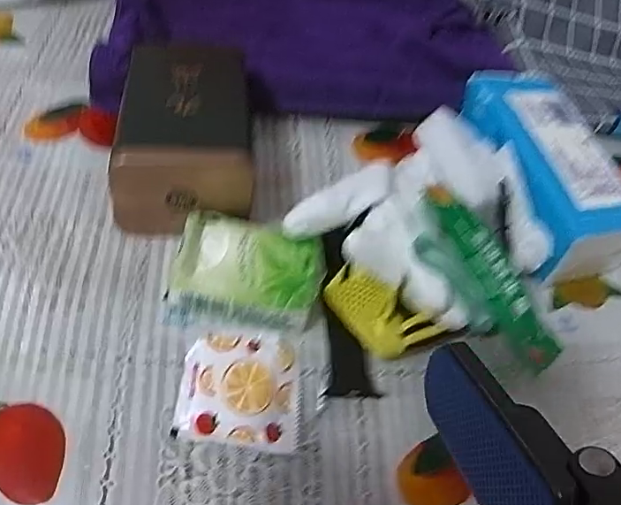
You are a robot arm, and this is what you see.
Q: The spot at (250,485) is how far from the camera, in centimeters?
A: Depth: 24.2 cm.
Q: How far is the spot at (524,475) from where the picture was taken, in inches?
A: Around 3.1 in.
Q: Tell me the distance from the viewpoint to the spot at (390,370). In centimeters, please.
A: I'd estimate 29.3 cm.
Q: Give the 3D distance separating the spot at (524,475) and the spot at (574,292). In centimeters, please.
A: Roughly 31.3 cm in a straight line.
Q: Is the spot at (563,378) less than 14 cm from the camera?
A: no
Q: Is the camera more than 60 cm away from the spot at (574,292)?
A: no
